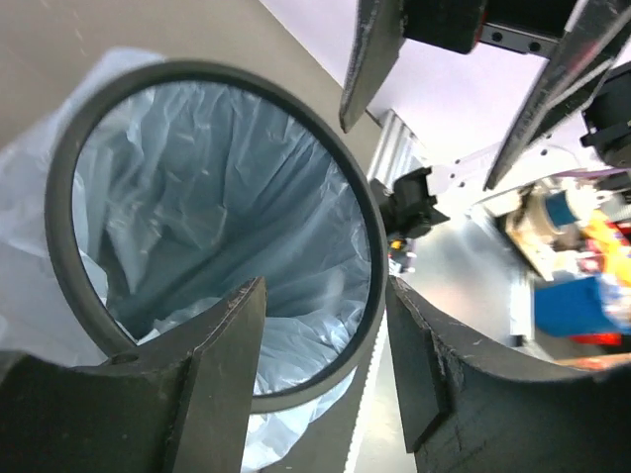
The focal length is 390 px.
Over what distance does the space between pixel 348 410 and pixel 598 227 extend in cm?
316.0

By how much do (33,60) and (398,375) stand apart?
0.485 m

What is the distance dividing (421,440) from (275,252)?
0.740 ft

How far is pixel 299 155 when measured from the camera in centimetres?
29.0

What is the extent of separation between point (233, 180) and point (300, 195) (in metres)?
0.062

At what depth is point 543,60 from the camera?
68.1cm

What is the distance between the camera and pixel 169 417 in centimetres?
6.2

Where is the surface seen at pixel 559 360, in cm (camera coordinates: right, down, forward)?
(175.1, 89.3, 272.4)

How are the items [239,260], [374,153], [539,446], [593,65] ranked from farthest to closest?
[374,153]
[239,260]
[593,65]
[539,446]

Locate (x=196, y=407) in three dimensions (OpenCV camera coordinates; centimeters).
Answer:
(-2.3, 3.3, 7.4)

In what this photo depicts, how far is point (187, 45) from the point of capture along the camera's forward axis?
541mm

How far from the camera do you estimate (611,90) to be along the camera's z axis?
1.294 feet

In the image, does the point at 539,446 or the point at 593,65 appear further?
the point at 593,65

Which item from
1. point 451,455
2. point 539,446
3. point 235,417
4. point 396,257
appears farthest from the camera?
point 396,257

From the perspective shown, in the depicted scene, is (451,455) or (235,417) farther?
(235,417)

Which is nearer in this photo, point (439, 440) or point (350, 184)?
point (439, 440)

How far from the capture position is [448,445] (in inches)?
2.85

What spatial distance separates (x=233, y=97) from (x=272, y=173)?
7.0cm

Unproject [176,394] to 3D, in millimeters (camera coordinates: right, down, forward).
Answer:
(-23, 26, 64)

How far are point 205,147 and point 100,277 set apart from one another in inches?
6.32

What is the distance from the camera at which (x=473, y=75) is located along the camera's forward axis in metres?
0.734

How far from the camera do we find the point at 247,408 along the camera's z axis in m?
0.118

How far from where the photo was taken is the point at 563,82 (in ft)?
0.496
